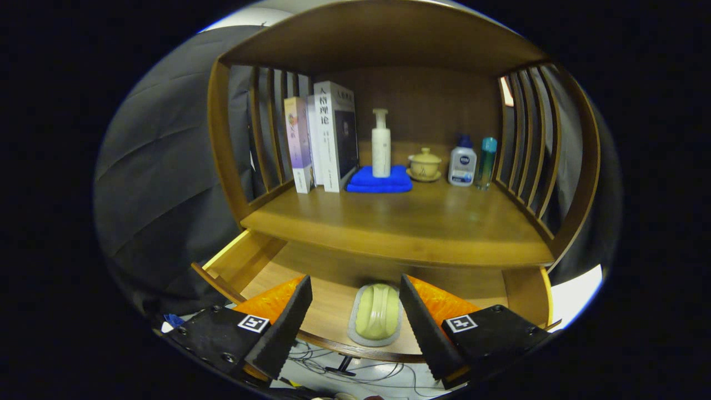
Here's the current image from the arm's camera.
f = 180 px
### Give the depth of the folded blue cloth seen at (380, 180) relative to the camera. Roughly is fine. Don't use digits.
Three hundred sixty-six millimetres.

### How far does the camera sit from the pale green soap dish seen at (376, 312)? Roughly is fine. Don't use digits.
Two hundred five millimetres.

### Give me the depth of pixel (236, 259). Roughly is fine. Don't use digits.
Two hundred fifty-seven millimetres.

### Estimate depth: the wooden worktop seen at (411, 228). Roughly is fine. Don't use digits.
Two hundred fifty-three millimetres.

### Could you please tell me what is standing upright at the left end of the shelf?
Those are books standing upright.

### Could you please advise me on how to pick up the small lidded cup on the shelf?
Please grip it gently around the body and keep it upright so the lid doesn't slide off.

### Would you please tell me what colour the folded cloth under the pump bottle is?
The folded cloth is bright blue.

